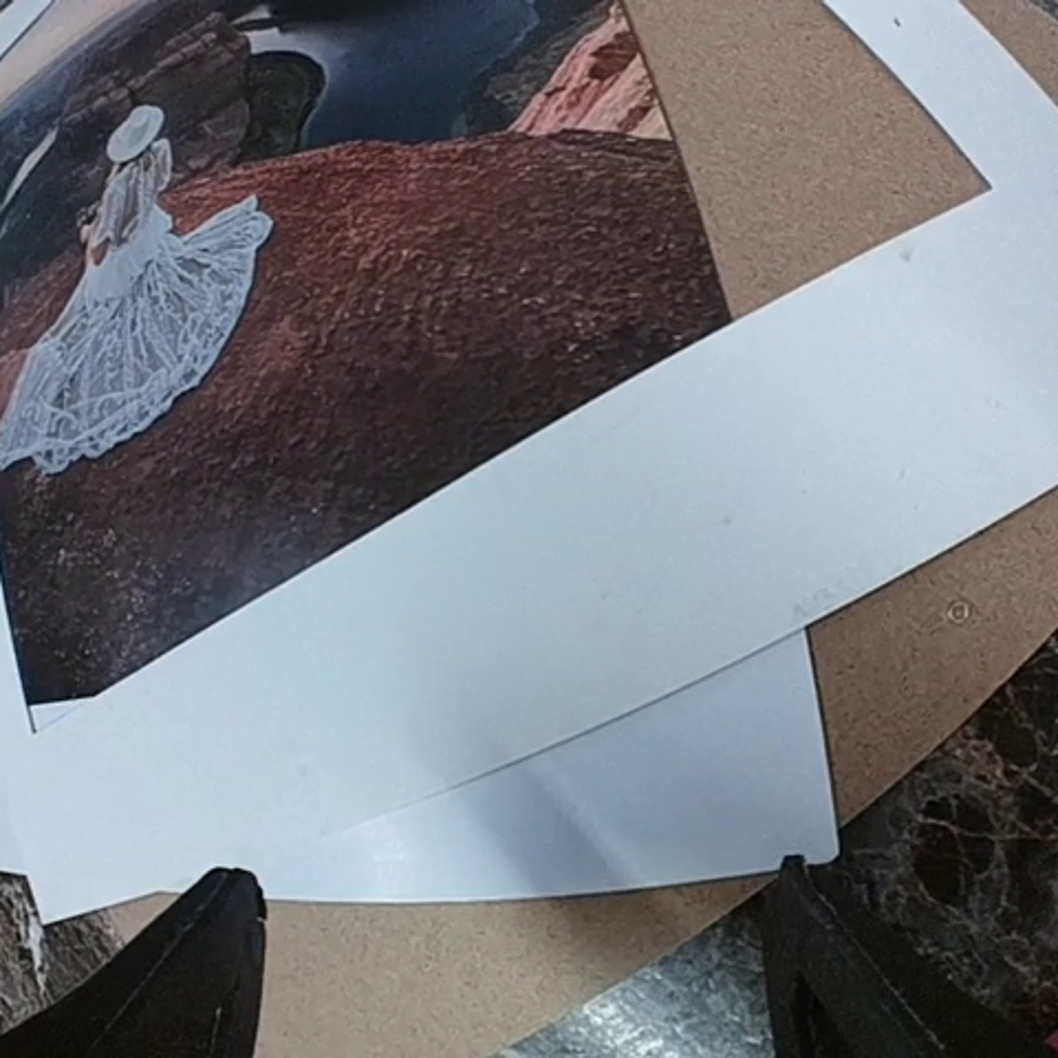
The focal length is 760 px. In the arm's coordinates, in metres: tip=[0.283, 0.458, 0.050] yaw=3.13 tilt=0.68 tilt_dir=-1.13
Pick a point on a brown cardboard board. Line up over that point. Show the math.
Brown cardboard board: at (812, 155)
Going straight down, the gripper lands at: (572, 857)
Gap right in the image ≈ 0.050 m
Gap up in the image ≈ 0.124 m
Image right, in the arm's axes = (cos(yaw), sin(yaw)) = (cos(3.13), sin(3.13)) = (-1.000, 0.012)
Image up, in the arm's axes = (-sin(yaw), cos(yaw)) = (-0.012, -1.000)
Move = gap right · image right + gap up · image up = 0.050 · (-1.000, 0.012) + 0.124 · (-0.012, -1.000) = (-0.051, -0.123) m
New position = tip + move = (0.283, 0.458) + (-0.051, -0.123) = (0.232, 0.335) m
Distance to move = √((-0.051)² + (-0.123)²) = 0.133 m
Lined up before moving (within 0.02 m)? 0.133 ≥ 0.02, so no
